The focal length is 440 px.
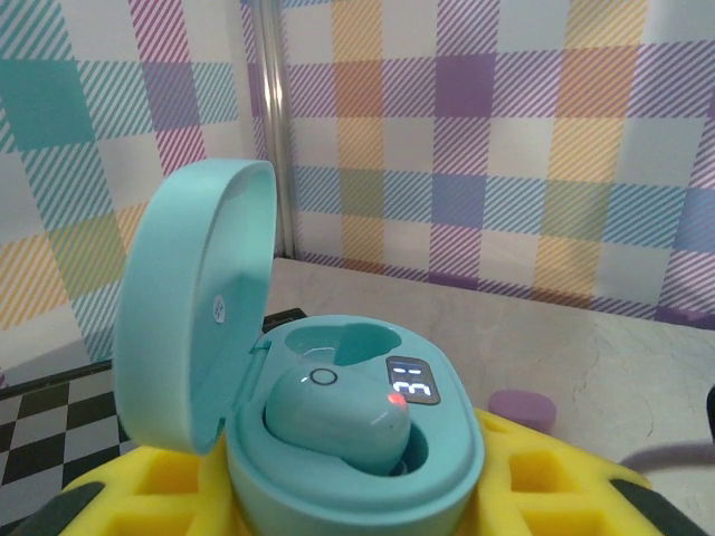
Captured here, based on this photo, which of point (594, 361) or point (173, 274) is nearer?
point (173, 274)

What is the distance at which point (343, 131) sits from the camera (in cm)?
77.1

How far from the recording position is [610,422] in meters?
0.415

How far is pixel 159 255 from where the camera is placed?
52mm

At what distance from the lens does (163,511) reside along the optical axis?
0.184 feet

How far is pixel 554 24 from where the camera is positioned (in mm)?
579

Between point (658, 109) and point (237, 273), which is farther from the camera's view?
point (658, 109)

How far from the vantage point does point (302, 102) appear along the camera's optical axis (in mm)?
786

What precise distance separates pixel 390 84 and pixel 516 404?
527mm

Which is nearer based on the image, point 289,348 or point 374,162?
point 289,348

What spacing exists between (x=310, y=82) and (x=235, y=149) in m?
0.176

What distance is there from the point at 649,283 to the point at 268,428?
0.730m

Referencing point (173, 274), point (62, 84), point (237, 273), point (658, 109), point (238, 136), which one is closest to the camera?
point (173, 274)

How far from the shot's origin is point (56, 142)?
0.486 m

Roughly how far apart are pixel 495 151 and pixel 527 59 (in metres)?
0.131

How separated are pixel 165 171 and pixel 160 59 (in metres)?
0.149

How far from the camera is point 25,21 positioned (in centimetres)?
44.3

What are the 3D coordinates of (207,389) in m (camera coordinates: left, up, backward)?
(0.024, -0.020, -0.072)

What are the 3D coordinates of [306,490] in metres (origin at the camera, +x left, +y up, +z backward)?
(0.006, -0.028, -0.055)

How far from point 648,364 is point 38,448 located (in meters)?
0.611

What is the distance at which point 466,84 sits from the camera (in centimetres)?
65.5

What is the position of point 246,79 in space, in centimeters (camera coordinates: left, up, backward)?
(17.9, 32.4, -74.5)

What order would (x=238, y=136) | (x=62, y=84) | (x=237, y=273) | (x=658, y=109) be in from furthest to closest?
(x=238, y=136), (x=658, y=109), (x=62, y=84), (x=237, y=273)
